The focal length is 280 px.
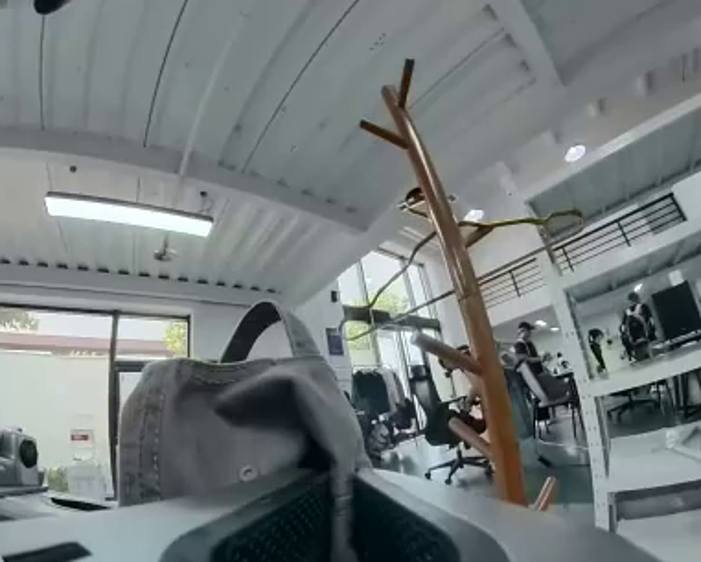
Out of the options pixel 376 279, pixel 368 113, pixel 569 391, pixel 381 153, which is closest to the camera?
pixel 368 113

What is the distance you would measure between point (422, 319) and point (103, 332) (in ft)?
18.237

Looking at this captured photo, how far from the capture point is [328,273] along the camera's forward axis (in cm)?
320.6

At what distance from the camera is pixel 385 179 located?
2.396 metres

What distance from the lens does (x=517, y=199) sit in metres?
1.140

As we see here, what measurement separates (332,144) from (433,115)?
0.750m

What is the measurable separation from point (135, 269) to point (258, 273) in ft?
4.880

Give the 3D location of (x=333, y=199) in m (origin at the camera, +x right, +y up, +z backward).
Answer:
(-0.149, 0.739, -2.532)

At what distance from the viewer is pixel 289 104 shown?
1.652 metres

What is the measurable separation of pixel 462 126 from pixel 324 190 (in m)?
1.221

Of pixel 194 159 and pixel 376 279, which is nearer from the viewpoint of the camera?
pixel 194 159

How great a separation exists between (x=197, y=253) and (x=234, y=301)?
947 millimetres

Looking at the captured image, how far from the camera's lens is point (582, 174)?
97.0 centimetres

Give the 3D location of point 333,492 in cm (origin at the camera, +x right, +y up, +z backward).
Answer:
(-0.6, -7.9, -8.5)

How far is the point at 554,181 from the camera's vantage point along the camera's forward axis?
3.393 feet

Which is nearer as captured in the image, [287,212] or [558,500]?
[558,500]

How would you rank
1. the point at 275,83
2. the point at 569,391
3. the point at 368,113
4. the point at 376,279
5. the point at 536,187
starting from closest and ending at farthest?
the point at 536,187, the point at 275,83, the point at 368,113, the point at 569,391, the point at 376,279

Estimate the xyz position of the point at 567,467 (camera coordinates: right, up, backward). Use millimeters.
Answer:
(1858, -1479, -1642)

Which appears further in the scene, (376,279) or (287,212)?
(376,279)

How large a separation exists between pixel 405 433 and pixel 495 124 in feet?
12.696

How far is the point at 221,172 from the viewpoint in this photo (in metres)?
1.942

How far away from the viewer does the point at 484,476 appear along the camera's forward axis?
1.969 metres

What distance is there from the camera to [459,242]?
374mm
